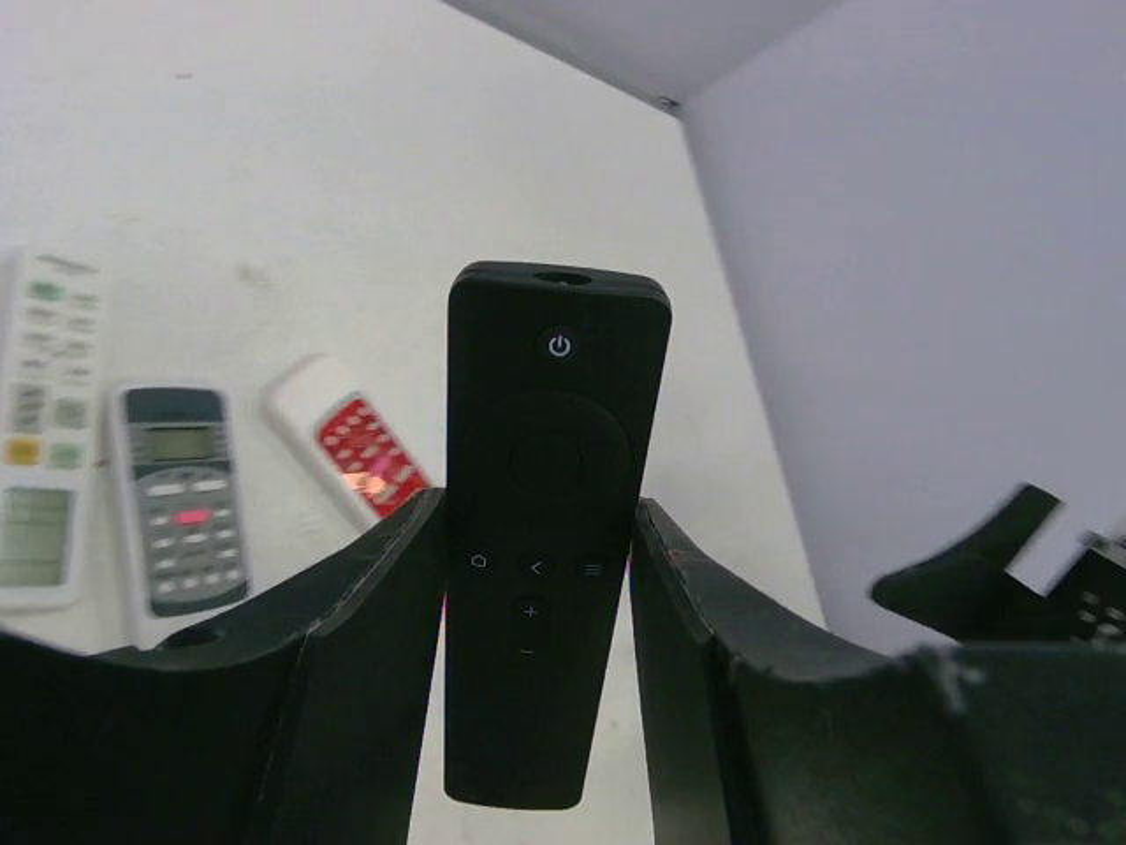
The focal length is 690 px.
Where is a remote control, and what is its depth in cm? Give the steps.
Position in the image: (44, 432)
Edge pixels: (40, 608), (55, 256)
Size in pixels = sqrt((55 - 40)**2 + (608 - 256)**2) = 352 px
True size ~ 14.7 cm
Depth = focal length * true size / size in pixels = 690 * 14.7 / 352 = 28.8 cm
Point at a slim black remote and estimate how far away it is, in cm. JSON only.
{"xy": [555, 530], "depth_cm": 14.5}
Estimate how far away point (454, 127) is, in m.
0.540
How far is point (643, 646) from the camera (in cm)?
12.3
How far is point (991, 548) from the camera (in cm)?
38.7
